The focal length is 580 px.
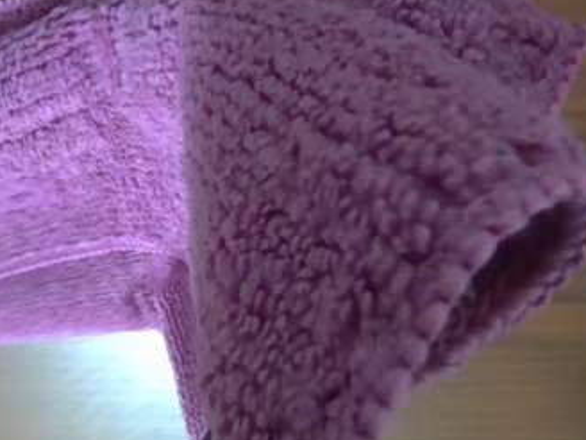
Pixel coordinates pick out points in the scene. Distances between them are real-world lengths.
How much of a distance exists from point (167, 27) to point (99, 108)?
0.034 meters

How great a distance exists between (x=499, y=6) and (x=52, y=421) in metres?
0.220

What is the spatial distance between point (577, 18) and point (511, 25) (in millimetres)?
42

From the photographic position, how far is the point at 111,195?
0.182 meters

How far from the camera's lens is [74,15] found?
0.524 ft

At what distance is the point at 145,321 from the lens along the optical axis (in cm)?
19.9

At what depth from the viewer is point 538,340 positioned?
0.210 meters

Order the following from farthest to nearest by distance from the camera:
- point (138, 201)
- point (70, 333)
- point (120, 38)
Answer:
point (70, 333), point (138, 201), point (120, 38)

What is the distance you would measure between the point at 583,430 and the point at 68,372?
0.651 feet

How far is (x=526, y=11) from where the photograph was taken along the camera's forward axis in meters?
0.137

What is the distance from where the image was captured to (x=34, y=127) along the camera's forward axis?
170mm

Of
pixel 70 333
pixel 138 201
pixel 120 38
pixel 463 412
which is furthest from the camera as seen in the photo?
pixel 463 412

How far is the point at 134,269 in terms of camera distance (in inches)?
7.61

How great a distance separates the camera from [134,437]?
0.771 ft

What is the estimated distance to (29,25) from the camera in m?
0.165

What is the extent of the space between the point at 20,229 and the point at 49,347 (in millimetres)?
55

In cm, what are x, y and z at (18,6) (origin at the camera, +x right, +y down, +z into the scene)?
(-8.1, -6.3, 16.4)

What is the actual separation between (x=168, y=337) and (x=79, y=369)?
0.050 metres

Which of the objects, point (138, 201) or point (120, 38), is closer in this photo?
point (120, 38)

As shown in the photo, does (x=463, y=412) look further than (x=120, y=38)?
Yes

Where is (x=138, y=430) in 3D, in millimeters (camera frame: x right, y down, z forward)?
(-63, 85, 234)

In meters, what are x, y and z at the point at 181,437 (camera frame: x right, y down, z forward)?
(-0.046, 0.088, 0.234)

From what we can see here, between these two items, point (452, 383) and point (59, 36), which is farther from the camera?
point (452, 383)
